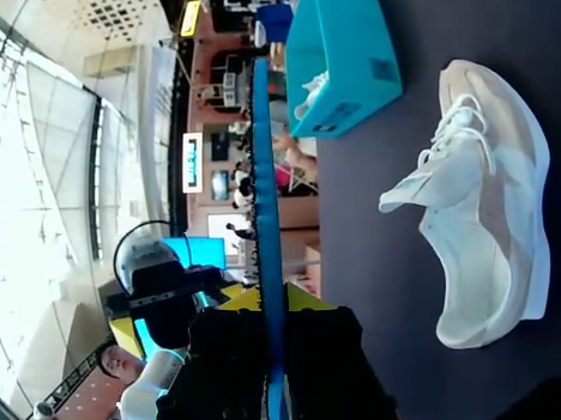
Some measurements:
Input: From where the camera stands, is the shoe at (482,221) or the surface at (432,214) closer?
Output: The shoe at (482,221)
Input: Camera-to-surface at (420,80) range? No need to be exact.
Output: About 31 centimeters
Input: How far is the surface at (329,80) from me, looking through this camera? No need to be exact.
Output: About 34 centimeters
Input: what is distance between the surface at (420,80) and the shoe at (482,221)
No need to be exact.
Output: About 29 centimeters
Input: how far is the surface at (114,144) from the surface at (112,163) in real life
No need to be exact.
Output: About 51 centimeters
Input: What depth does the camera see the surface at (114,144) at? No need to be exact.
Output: About 535 centimeters
